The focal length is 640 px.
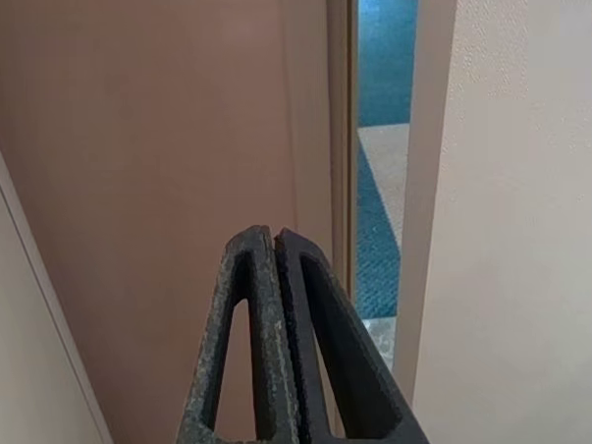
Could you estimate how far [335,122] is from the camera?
0.708 meters

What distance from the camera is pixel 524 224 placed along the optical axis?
1.523 ft

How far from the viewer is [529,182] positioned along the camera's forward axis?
1.454ft

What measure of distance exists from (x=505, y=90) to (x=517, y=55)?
0.021 m

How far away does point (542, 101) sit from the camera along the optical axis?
40.8cm

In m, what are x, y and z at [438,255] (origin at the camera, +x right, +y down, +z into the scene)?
(0.099, 0.023, 0.460)

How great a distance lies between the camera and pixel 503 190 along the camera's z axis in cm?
44.1

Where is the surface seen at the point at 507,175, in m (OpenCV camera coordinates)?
(0.135, -0.030, 0.435)

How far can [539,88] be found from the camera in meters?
0.402

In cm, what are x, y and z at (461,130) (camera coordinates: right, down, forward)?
(9.9, -5.5, 40.4)

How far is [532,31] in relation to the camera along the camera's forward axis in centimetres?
37.9

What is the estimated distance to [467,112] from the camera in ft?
1.303

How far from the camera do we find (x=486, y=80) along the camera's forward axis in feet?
1.273
